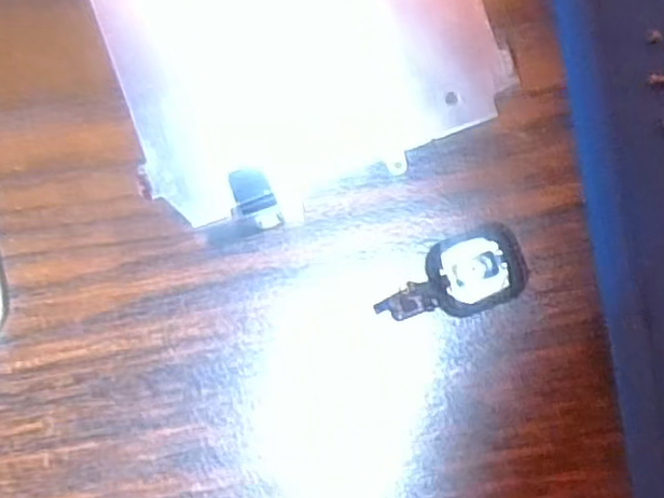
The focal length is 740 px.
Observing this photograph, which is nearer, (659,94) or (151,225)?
(659,94)

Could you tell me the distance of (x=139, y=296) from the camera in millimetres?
129

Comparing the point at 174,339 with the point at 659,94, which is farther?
the point at 174,339

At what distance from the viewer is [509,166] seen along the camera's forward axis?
0.114m

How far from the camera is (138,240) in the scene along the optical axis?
129 mm

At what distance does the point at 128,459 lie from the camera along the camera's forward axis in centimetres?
13.0

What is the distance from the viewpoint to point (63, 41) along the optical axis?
13.3 cm

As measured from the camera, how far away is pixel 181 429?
12.8cm

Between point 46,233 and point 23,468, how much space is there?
0.132 feet

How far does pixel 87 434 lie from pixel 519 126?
8.7 centimetres

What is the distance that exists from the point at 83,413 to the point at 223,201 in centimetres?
4.3

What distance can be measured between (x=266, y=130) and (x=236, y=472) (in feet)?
0.185

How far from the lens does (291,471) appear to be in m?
0.124

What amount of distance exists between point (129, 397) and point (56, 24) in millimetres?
63

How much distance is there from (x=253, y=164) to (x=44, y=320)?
0.044 m

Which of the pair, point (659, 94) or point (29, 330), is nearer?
point (659, 94)

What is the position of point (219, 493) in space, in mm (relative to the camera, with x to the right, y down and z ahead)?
(-18, 41, 127)

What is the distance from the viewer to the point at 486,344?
4.49 inches

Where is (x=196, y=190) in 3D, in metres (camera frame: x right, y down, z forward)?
(-0.021, -0.009, 0.125)

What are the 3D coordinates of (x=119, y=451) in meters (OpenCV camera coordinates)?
(-0.034, 0.034, 0.130)

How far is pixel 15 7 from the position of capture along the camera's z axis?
0.134 metres
